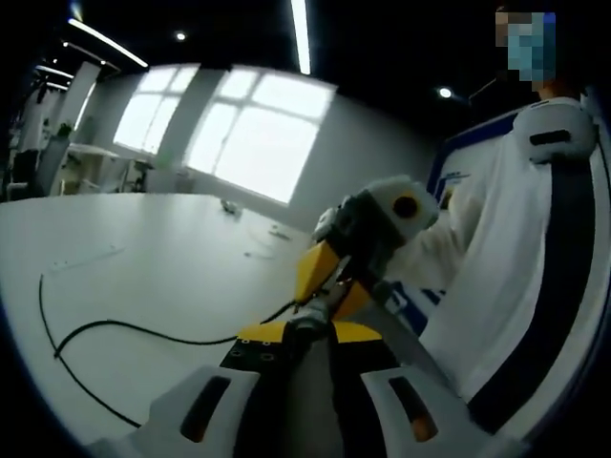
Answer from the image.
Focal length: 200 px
**What's the length of the vector from the spot at pixel [242, 89] to the spot at pixel [244, 144], in feet? Use a full sentence.**
The distance separating the spot at pixel [242, 89] and the spot at pixel [244, 144] is roughly 2.9 feet.

**depth of the spot at pixel [241, 149]
Use feet. Use a full sentence.**
The spot at pixel [241, 149] has a depth from the camera of 7.6 feet.

**Estimate the camera's range to the spot at pixel [350, 179]. Use feet. Use a full sentence.**
In this image, the depth of the spot at pixel [350, 179] is roughly 7.5 feet.

**Has the spot at pixel [174, 85] got more than 4.3 feet of space between it and the camera? (yes/no)**
yes

**How far does the spot at pixel [453, 153] lie from the point of view of this shot, in feet? Use a full sentence.**
The distance from the camera to the spot at pixel [453, 153] is 5.9 feet.

**Give me the depth of the spot at pixel [244, 144]. Use feet. Use a full sentence.**
The depth of the spot at pixel [244, 144] is 7.6 feet.

